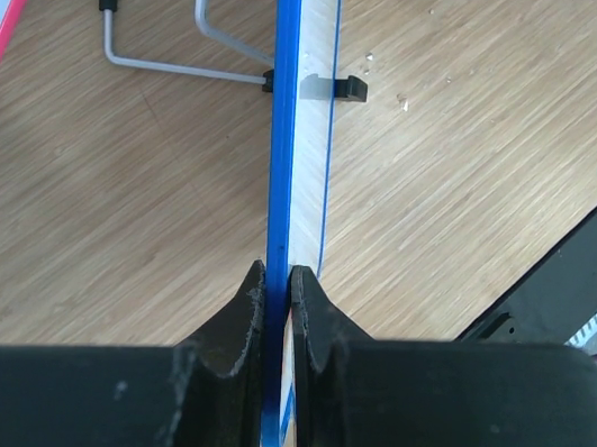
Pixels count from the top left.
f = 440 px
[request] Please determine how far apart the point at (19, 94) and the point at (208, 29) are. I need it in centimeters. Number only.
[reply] 12.2
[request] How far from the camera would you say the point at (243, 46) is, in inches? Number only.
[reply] 11.8
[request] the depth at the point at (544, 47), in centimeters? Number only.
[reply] 39.7
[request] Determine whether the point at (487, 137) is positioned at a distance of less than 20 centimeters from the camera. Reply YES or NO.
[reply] NO
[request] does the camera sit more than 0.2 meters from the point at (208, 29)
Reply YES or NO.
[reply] YES
